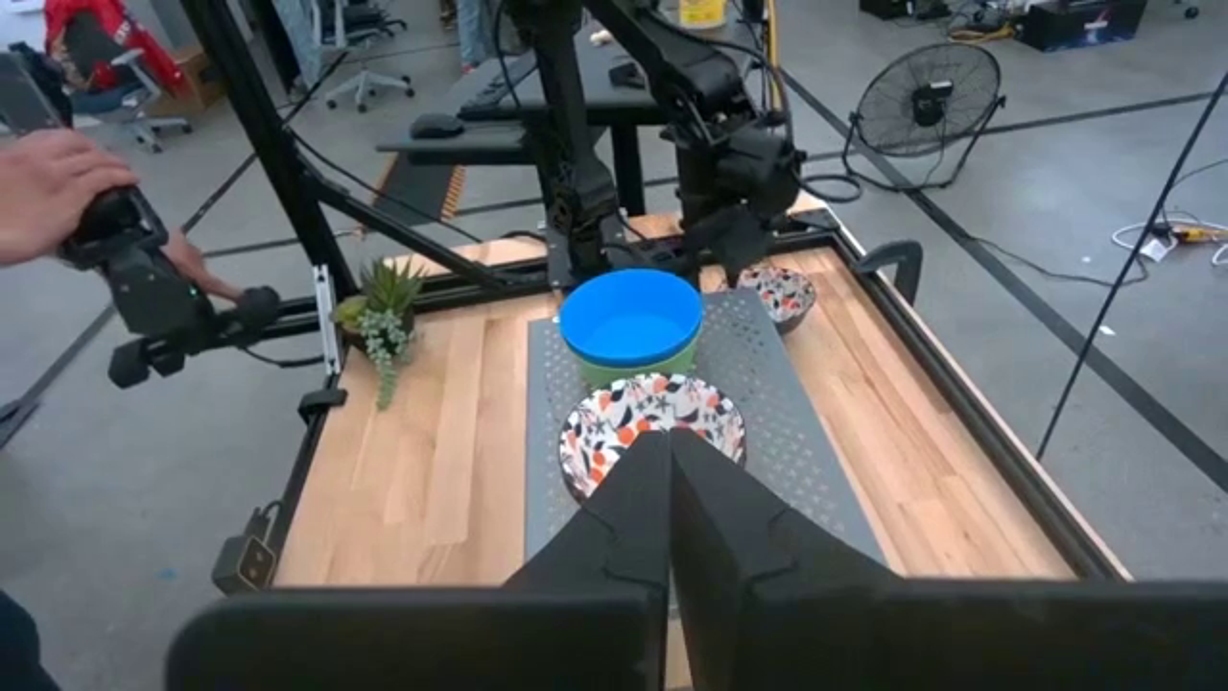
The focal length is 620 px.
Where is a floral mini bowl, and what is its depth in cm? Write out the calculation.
Pixel: (649, 402)
Opposite edges: (558, 451), (736, 408)
Span in the image = √((736 − 558)² + (451 − 408)²) = 183 px
Real span ≈ 12.0 cm
Depth = focal length × real span / span in the image = 620 × 12.0 / 183 = 40.7 cm
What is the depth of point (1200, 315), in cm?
191.4
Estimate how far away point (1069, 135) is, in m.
2.927
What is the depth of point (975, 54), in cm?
247.2
